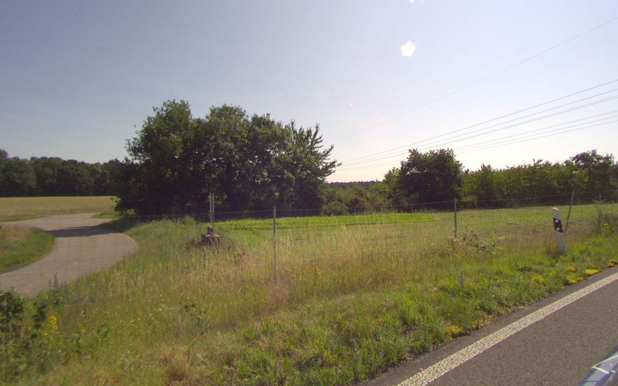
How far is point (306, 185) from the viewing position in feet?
116

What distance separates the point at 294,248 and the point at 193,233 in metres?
5.95

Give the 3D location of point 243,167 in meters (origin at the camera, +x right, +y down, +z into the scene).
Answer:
(-4.76, -1.80, 27.02)

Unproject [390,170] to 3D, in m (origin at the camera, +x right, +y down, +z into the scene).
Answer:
(13.58, -3.73, 63.59)

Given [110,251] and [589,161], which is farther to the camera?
[589,161]

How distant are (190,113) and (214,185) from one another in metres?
7.05

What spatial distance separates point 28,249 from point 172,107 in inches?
611

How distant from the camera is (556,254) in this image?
7.45 meters

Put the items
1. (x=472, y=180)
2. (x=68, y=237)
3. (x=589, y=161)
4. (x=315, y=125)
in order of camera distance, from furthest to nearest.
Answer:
(x=589, y=161), (x=472, y=180), (x=315, y=125), (x=68, y=237)

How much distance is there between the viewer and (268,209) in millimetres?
31487

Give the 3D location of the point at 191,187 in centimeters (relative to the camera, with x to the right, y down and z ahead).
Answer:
(-867, -41, 2769)

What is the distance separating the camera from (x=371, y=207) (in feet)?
126

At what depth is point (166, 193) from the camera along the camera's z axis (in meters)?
27.3

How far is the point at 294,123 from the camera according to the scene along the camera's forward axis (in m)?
36.2

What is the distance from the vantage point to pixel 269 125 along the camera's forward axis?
31.7m

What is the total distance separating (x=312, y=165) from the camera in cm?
3539

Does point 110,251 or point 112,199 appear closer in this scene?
point 110,251

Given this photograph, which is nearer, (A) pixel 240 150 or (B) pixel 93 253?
(B) pixel 93 253

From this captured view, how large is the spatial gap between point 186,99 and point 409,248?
20967mm

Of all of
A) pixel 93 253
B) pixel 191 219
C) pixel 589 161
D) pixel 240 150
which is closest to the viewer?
pixel 93 253

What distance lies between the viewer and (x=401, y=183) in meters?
46.2

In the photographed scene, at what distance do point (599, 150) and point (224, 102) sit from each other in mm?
57818

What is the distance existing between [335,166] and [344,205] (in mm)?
3794
